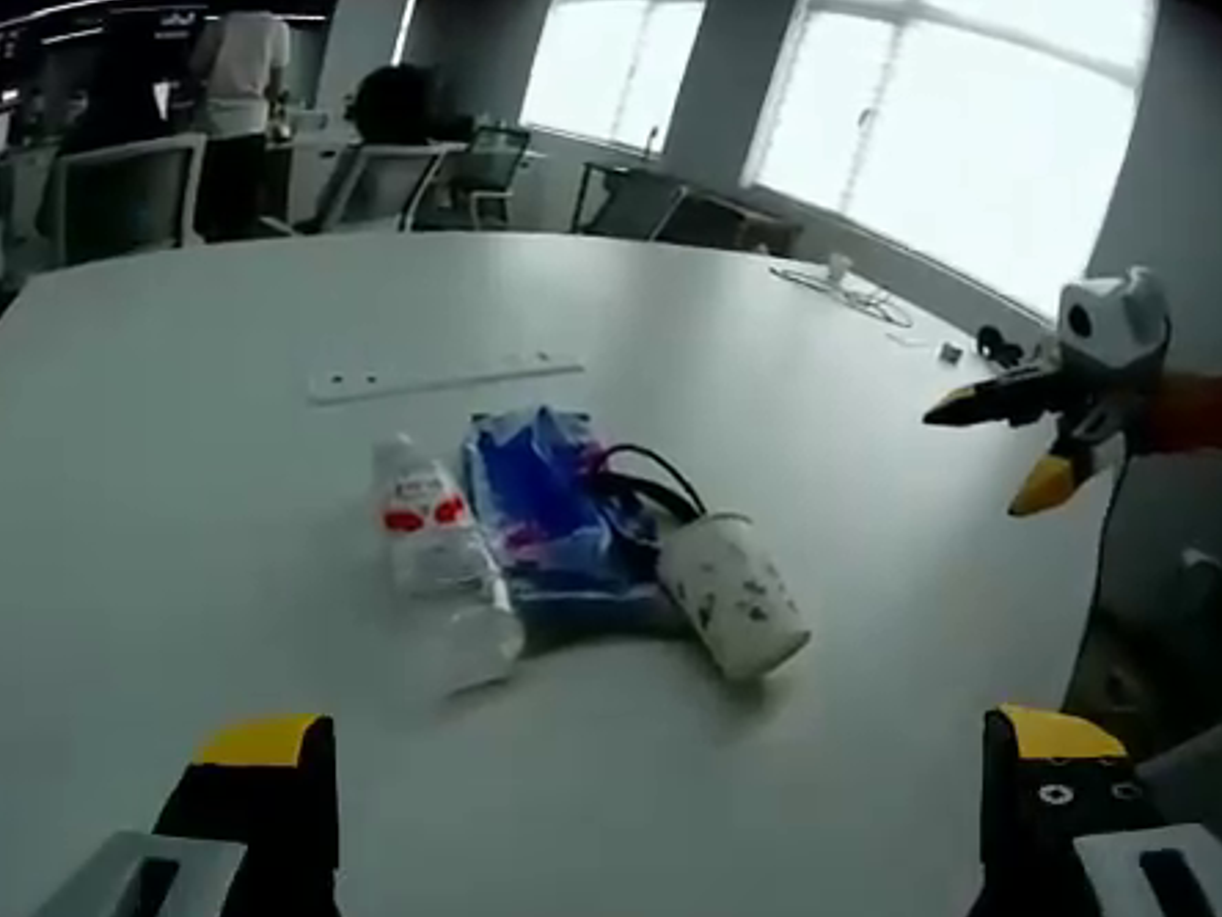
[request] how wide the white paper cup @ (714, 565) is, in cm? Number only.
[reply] 5.7
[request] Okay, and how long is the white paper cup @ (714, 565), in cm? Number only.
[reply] 9.3
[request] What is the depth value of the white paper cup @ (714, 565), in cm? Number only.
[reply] 31.7
